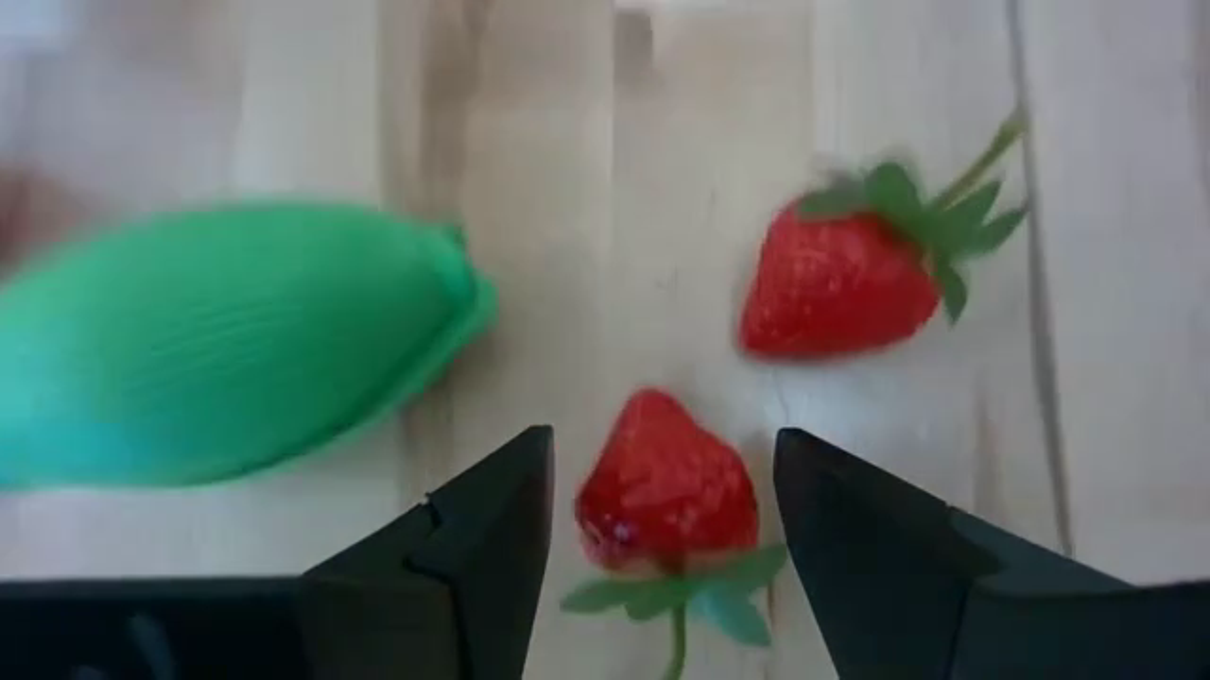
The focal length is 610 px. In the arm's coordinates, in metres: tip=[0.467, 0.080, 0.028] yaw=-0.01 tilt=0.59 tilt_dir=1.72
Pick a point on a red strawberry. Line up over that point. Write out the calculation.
Red strawberry: pixel (666, 501)
Going straight down, the gripper lands at: (666, 453)
Error right in the image: about 0.000 m
Error up in the image: about -0.008 m
Image right, in the arm's axes = (cos(yaw), sin(yaw)) = (cos(-0.01), sin(-0.01)) = (1.000, -0.010)
Image up, in the arm's axes = (-sin(yaw), cos(yaw)) = (0.010, 1.000)
Move = error right * image right + error up * image up = 0.000 * (1.000, -0.010) + (-0.008) * (0.010, 1.000) = (0.000, -0.008) m
New position = tip + move = (0.467, 0.080) + (0.000, -0.008) = (0.467, 0.072) m
Distance to move = sqrt(0.000^2 + (-0.008)^2) = 0.008 m
Lined up to begin with (within 0.02 m)? 0.008 < 0.02, so yes
